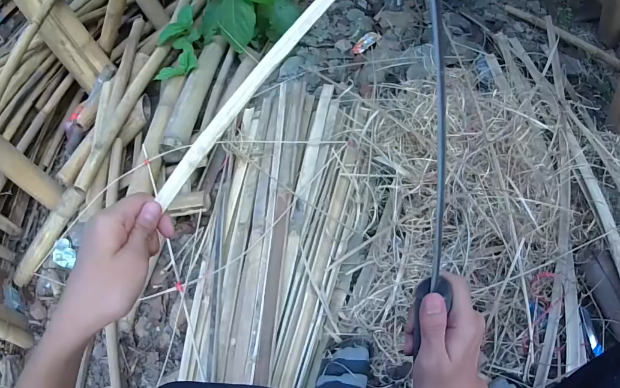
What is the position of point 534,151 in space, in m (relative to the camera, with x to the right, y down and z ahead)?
(0.508, -0.099, 0.724)

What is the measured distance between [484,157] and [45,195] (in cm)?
132.2

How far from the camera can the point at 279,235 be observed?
79.6 centimetres

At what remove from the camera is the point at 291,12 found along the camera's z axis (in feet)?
3.565

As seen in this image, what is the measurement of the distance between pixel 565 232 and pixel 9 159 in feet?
5.107

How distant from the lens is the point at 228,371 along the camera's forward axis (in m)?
0.674

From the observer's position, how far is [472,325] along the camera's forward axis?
272 mm

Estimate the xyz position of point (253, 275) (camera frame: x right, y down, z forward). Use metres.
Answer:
(-0.120, 0.174, 0.767)

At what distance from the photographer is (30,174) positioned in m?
0.992

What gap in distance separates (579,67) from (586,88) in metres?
0.084

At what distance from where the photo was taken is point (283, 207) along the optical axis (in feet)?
2.716

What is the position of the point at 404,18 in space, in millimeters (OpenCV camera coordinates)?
(333, -618, 1166)

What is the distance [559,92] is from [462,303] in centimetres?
71.8

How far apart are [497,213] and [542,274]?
15.5 cm

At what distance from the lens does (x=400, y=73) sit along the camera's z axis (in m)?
1.027

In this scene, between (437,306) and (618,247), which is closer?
(437,306)

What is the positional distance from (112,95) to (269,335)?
3.002ft

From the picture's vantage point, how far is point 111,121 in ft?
3.234

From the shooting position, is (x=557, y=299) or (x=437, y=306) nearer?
(x=437, y=306)

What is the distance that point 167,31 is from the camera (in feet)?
3.716
